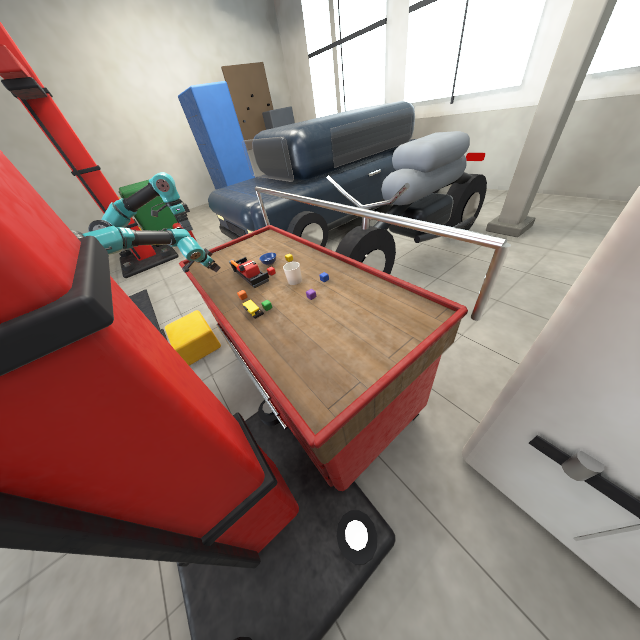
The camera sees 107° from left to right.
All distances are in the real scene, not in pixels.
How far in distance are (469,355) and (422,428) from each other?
727mm

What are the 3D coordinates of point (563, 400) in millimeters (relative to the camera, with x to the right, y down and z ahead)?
(724, 239, 698)

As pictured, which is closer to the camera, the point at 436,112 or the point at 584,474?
the point at 584,474

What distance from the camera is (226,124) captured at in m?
4.668

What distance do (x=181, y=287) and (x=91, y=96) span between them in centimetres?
521.4

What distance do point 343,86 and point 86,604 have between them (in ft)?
26.963

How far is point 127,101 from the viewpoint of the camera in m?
5.173

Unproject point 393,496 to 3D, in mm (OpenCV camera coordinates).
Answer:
(390, 936, 1246)

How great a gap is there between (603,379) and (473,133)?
5.206 m

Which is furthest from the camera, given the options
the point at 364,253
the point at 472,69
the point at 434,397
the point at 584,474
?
the point at 472,69

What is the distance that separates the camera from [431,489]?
1.242 m

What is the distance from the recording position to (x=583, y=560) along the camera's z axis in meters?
0.970

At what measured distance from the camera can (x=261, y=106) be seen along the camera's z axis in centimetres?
617.1

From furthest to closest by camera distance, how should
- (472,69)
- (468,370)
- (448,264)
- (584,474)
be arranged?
(472,69)
(448,264)
(468,370)
(584,474)

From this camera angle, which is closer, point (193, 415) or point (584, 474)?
point (193, 415)

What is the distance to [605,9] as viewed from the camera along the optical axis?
181.7 cm

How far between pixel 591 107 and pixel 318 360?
4993 mm

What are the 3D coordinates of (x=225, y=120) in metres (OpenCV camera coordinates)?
(-1.863, -3.932, 4.630)

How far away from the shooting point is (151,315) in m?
2.886

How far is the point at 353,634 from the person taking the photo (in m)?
0.944

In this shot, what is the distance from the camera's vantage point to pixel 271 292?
1.267 m

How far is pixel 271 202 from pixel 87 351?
2876 millimetres

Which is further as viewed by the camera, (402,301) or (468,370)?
(468,370)
